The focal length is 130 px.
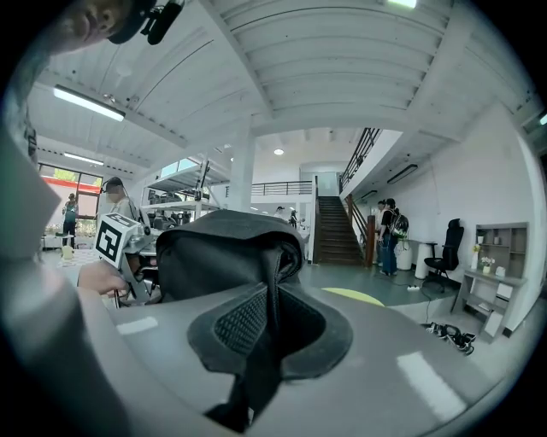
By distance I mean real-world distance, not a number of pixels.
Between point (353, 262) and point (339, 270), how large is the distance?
71.3cm

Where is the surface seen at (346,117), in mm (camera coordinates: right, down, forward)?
(940, -1304, 1270)

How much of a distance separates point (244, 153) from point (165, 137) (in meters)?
1.762

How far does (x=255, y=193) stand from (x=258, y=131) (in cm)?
644.8

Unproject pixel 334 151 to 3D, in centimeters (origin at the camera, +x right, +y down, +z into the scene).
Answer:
(365.8, -401.9, 677.9)

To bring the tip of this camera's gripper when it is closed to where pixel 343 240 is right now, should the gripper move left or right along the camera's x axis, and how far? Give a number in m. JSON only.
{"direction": "right", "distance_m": 2.212}

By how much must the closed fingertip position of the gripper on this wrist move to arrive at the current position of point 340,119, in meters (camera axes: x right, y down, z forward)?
(0.889, -1.353, 1.228)

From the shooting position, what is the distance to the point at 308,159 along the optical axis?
7219 millimetres

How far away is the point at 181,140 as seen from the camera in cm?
209.3

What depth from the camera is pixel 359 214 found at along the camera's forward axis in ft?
12.511

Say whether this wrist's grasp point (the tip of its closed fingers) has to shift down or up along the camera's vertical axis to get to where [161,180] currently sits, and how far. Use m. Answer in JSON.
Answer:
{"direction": "up", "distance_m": 0.651}

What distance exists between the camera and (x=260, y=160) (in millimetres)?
8033

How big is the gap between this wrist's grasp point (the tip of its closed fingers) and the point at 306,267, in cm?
308.4

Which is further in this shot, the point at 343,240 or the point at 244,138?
the point at 343,240

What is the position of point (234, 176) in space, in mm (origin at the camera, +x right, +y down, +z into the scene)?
(-533, -578, 1673)

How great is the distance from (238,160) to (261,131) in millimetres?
619

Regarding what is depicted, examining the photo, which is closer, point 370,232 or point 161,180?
point 161,180

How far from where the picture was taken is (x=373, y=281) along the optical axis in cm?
189.3

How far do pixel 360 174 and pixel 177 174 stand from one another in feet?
14.489

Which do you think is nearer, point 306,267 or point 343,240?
point 306,267

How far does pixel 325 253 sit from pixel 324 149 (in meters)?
6.411

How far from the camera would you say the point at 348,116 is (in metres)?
1.251

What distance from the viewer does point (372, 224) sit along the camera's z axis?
275.5cm

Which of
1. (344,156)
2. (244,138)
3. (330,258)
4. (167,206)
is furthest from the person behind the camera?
(344,156)

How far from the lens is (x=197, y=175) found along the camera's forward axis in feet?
4.978

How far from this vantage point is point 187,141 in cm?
220.6

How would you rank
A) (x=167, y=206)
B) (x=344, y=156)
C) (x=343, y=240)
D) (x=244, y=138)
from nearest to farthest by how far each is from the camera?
1. (x=167, y=206)
2. (x=244, y=138)
3. (x=343, y=240)
4. (x=344, y=156)
